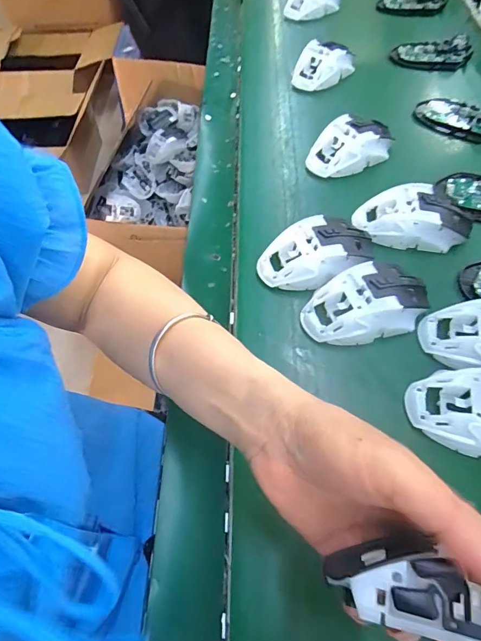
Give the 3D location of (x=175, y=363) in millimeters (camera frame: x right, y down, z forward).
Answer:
(-42, 28, 257)

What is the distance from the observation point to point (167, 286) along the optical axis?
0.308 metres

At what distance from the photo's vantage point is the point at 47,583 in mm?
225

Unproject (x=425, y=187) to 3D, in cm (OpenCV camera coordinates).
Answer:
(19.0, -13.7, 41.4)

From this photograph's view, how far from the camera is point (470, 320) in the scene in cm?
34.1

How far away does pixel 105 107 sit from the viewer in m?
2.079

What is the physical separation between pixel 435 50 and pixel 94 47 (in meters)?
1.720

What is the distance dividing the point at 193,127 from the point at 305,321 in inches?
31.52

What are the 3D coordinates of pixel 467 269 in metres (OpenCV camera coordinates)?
(0.224, -0.051, 0.399)

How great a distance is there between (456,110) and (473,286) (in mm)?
288

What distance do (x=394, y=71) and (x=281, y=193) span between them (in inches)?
12.68

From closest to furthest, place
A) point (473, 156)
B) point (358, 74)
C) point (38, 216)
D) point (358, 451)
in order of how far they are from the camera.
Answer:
1. point (358, 451)
2. point (38, 216)
3. point (473, 156)
4. point (358, 74)

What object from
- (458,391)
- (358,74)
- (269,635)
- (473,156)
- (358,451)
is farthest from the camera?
(358,74)

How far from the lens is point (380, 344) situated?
37.1 centimetres

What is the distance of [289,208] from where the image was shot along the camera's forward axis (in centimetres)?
45.0

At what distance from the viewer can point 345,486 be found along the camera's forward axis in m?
0.178

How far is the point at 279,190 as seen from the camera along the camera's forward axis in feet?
1.546

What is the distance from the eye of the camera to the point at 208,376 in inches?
9.46

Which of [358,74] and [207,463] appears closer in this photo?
[207,463]

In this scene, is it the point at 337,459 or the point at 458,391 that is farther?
the point at 458,391

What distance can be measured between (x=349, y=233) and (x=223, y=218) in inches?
5.43

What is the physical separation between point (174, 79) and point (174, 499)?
1.000 m

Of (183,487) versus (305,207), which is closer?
(183,487)
